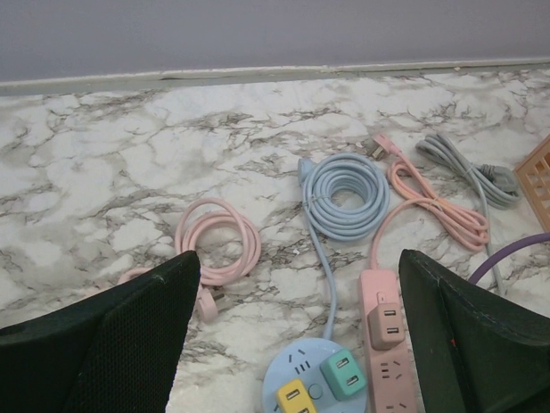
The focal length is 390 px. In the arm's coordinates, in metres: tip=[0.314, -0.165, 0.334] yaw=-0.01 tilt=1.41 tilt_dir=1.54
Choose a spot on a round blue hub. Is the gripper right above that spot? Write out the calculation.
Round blue hub: at (289, 366)
Where the gripper would land: (267, 371)
Gap right in the picture ≈ 0.022 m
Gap up in the picture ≈ 0.005 m
Picture right, in the arm's axes = (cos(yaw), sin(yaw)) = (cos(-0.01), sin(-0.01)) = (1.000, -0.010)
Picture up, in the arm's axes = (-sin(yaw), cos(yaw)) = (0.010, 1.000)
Move = gap right × picture right + gap up × picture up = 0.022 × (1.000, -0.010) + 0.005 × (0.010, 1.000) = (0.022, 0.005) m
Target = tip + move = (0.314, -0.165) + (0.022, 0.005) = (0.336, -0.160) m
Distance to move = √(0.022² + 0.005²) = 0.023 m
Lined up (within 0.02 m)? 0.023 ≥ 0.02, so no
